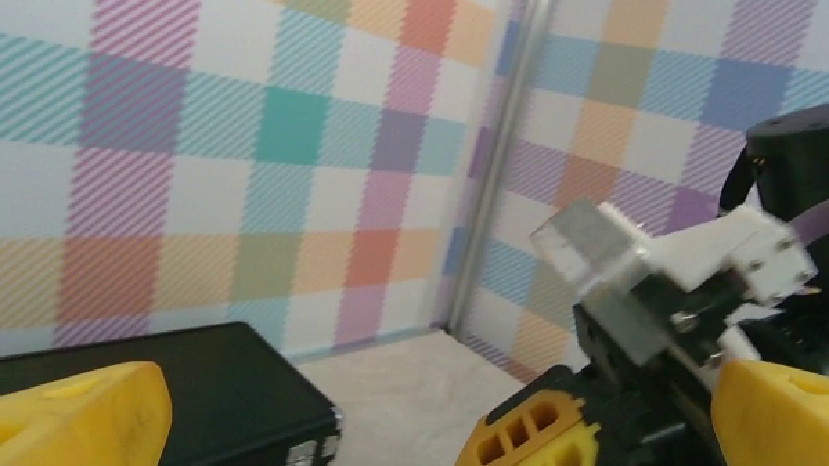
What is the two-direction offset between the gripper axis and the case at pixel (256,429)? 15.2 cm left, 31.4 cm down
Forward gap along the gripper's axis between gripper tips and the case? Around 25.6 cm
